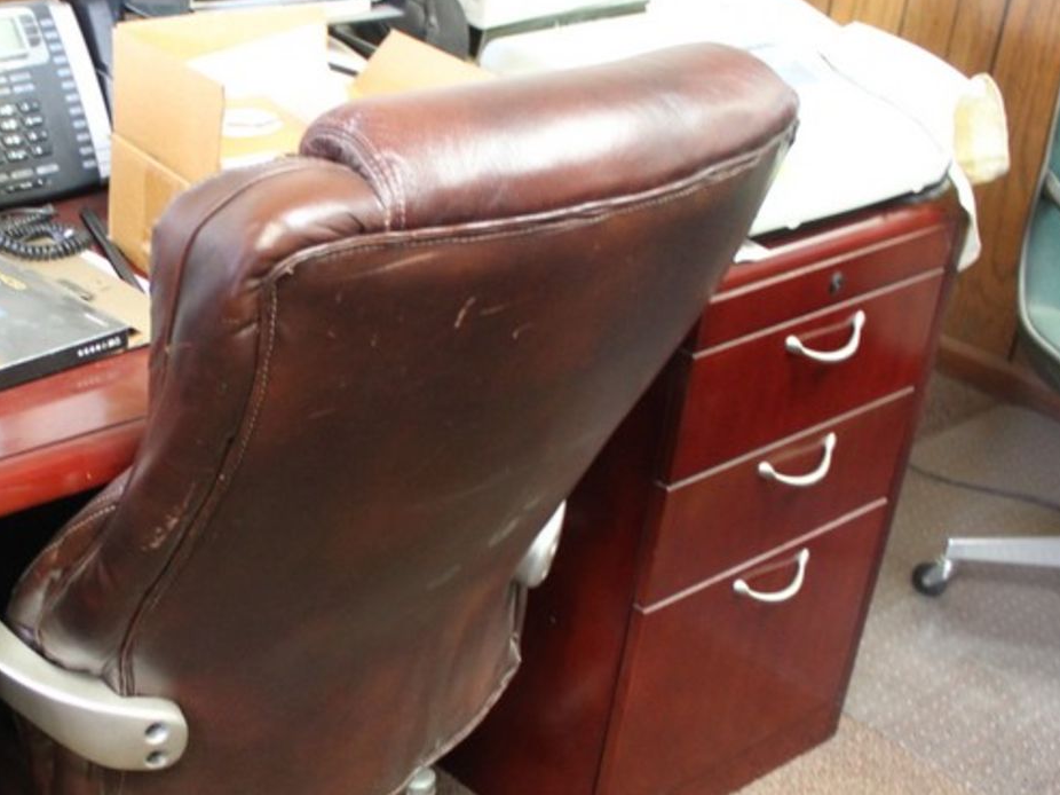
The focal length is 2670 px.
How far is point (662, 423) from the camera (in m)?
2.578
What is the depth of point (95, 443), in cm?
213.4
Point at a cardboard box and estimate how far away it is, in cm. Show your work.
Pixel: (224, 108)
Endpoints: (115, 142), (457, 58)
Apparent size = √((457 − 115)² + (142 − 58)²) = 352 px
True size ≈ 31.9 cm
Depth = focal length × true size ÷ apparent size = 2670 × 31.9 ÷ 352 = 242.0 cm
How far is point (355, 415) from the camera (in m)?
1.851
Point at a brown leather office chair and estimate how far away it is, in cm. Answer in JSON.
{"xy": [334, 497], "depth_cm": 192.5}
